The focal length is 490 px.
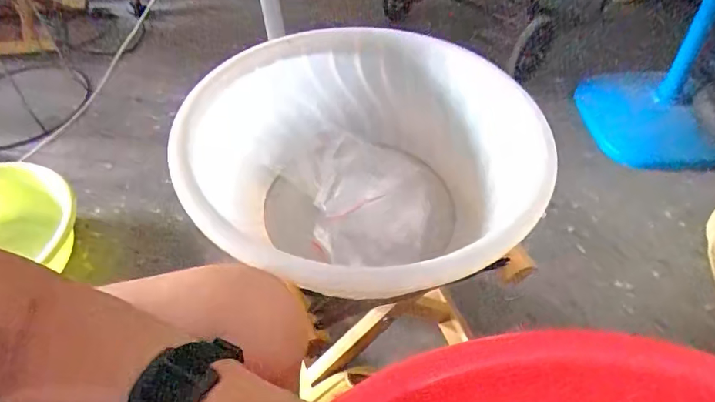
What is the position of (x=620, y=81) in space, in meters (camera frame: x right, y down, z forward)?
(0.558, -0.254, 1.034)

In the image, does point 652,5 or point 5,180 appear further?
point 652,5

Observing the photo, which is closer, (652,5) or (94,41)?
(94,41)

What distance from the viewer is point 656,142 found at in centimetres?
103.3

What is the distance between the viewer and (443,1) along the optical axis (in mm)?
1018

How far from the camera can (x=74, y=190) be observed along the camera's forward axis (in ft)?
3.24

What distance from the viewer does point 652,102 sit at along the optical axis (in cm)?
101.8

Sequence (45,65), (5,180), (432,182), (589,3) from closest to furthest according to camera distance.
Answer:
(432,182)
(5,180)
(45,65)
(589,3)

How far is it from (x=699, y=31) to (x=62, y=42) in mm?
1229

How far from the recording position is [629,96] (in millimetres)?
1027

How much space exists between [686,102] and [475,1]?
0.48m

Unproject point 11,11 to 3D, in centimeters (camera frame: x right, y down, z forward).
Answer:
(-70.9, -39.0, 100.1)

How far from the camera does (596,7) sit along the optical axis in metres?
1.21

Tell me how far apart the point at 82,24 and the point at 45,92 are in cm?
23.3

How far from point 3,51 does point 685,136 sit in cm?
144.5

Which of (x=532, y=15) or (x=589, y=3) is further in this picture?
(x=589, y=3)

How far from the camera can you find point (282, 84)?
1.932 ft

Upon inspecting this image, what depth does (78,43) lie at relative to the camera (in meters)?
0.95

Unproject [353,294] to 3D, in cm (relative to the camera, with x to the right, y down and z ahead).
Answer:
(-0.4, 8.6, 44.8)

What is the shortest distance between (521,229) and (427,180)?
17.7 cm

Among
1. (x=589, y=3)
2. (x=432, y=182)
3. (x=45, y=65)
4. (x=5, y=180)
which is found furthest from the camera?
(x=589, y=3)

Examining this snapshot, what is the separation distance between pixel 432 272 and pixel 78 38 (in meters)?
0.90

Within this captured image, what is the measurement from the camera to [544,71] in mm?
1093
